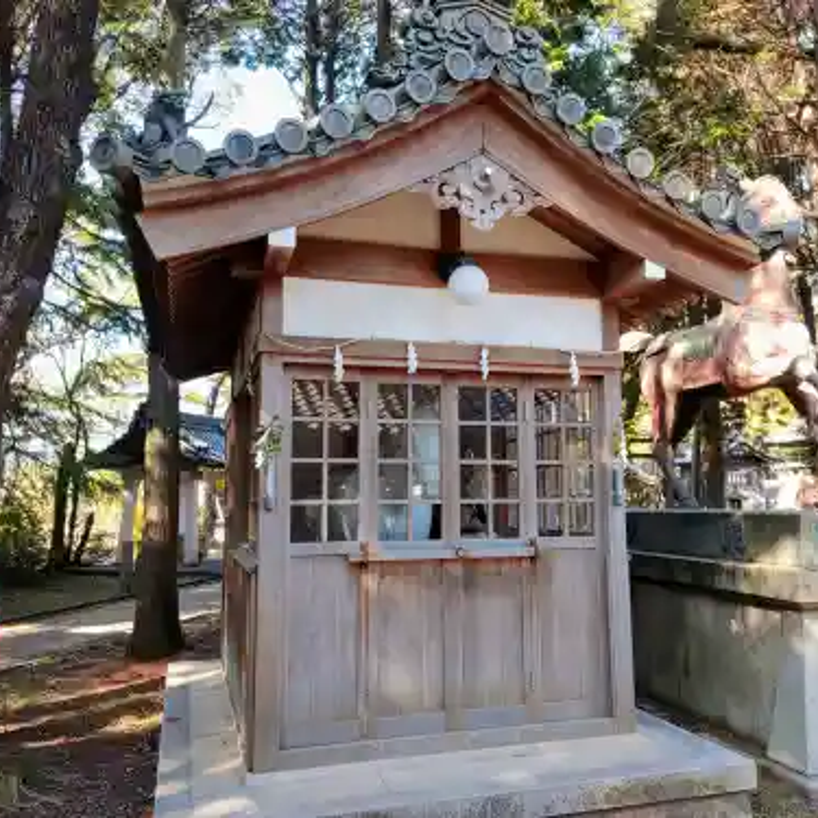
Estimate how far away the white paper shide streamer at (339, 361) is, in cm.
456.8
